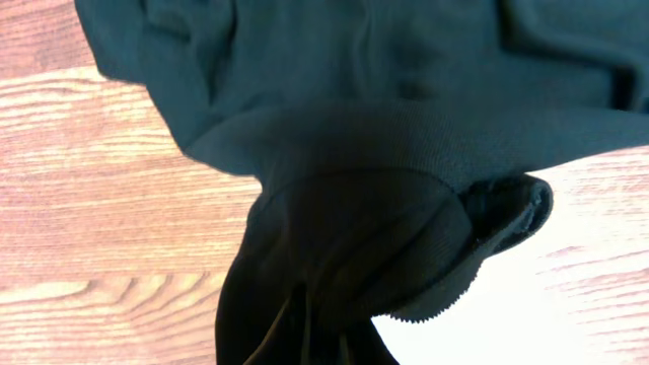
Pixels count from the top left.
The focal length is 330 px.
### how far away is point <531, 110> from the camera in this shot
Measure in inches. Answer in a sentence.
Point <531, 110> lies at roughly 7.5in from the camera.

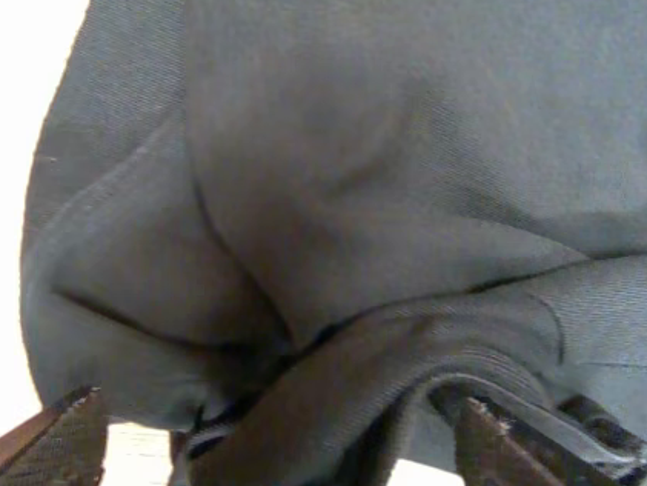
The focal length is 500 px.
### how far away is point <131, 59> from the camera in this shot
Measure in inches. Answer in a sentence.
Point <131, 59> lies at roughly 6.7in from the camera.

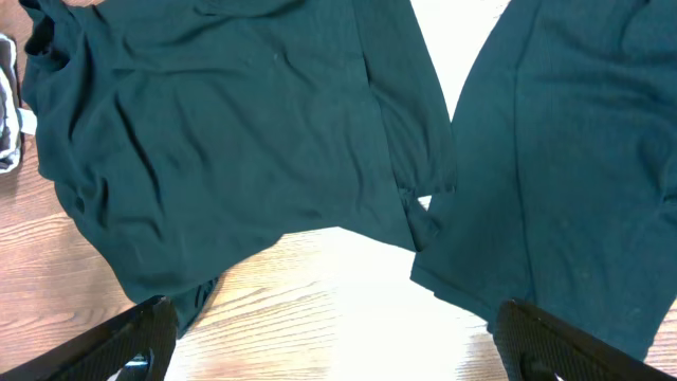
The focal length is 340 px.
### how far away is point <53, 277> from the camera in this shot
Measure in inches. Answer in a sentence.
Point <53, 277> lies at roughly 22.1in from the camera.

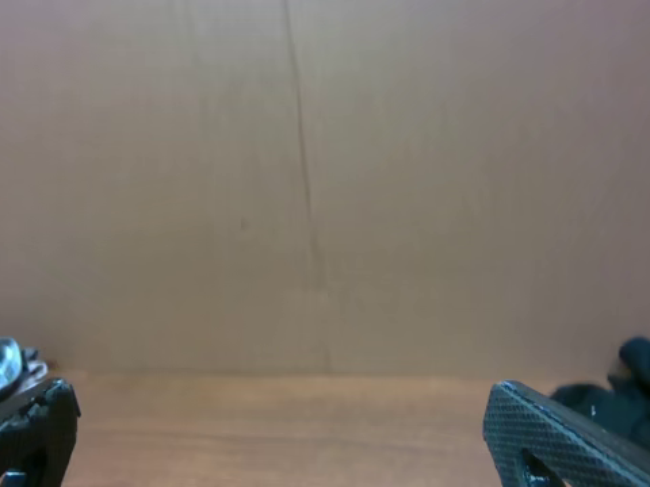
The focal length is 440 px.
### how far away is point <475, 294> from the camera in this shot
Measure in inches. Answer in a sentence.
Point <475, 294> lies at roughly 24.3in from the camera.

